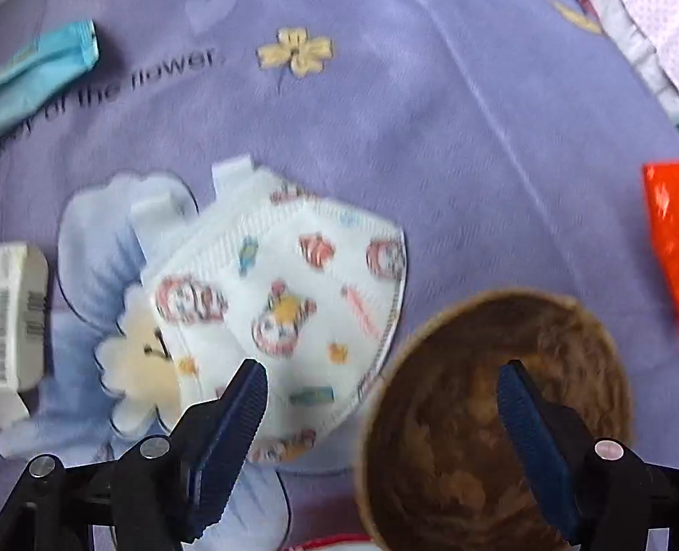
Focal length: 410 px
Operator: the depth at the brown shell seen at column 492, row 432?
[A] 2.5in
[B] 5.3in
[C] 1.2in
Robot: B
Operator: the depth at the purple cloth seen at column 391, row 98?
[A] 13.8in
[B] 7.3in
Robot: B
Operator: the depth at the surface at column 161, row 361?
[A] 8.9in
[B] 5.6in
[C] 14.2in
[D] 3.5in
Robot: B
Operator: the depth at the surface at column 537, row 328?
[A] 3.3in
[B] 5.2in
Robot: B
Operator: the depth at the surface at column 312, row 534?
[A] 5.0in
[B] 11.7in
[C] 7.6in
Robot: A
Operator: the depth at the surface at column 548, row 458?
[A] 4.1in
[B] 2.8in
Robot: B
